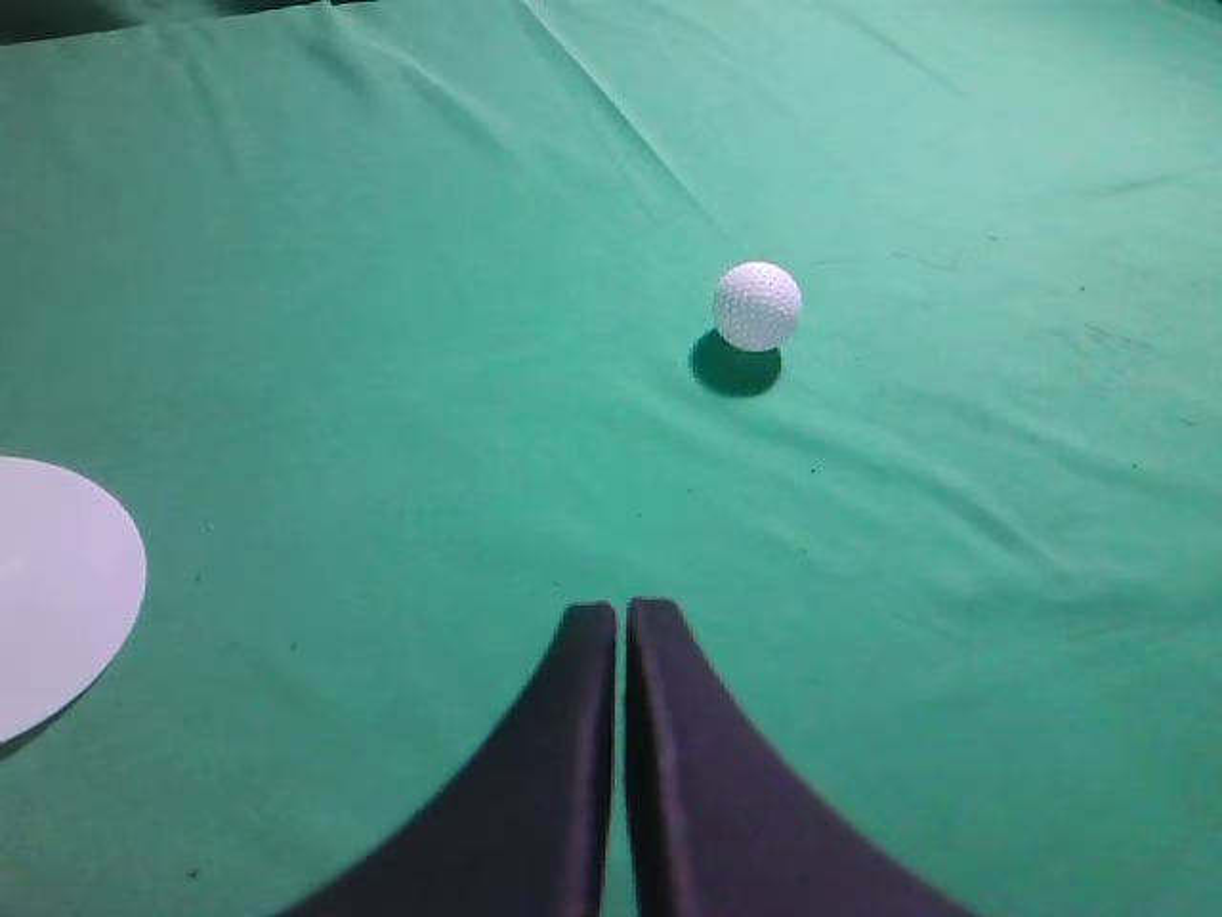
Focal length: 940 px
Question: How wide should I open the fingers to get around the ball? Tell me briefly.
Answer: Close to 3.9 cm.

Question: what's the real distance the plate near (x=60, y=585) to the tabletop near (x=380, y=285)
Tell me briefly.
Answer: Straight line: 19.0 cm.

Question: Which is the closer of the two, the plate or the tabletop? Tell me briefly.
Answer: the plate

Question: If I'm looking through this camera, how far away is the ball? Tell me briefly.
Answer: It's about 40.7 cm away.

